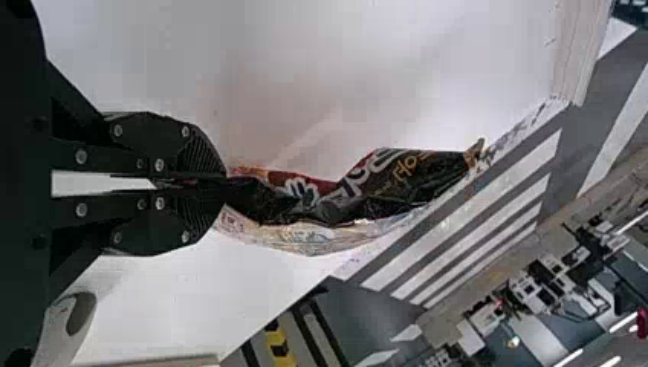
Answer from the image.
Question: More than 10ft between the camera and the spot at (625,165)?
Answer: Yes.

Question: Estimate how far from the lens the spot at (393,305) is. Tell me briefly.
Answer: Roughly 14.1ft from the viewpoint.

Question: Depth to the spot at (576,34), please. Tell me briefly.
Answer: Looks like 1.3ft.

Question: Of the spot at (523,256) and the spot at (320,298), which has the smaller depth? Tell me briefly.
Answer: Pretty sure it's the spot at (320,298).

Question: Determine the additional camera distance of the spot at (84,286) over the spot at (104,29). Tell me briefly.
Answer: That's about 0.4ft.

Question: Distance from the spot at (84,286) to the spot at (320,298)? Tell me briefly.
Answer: 8.8ft or so.

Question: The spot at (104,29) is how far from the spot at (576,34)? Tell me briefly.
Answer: Best guess: 1.6ft.

